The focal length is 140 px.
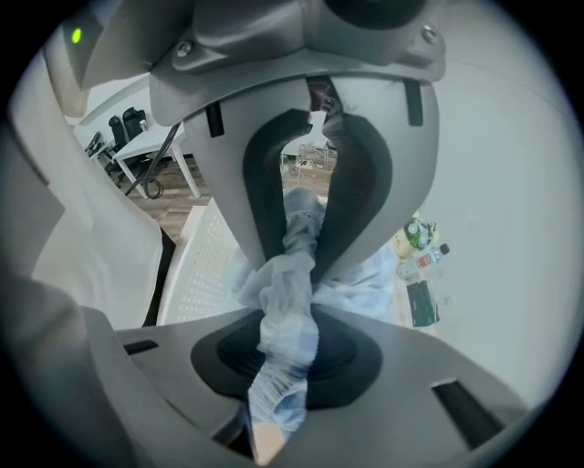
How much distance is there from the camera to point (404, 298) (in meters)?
0.393

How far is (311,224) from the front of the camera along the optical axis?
9.9 cm
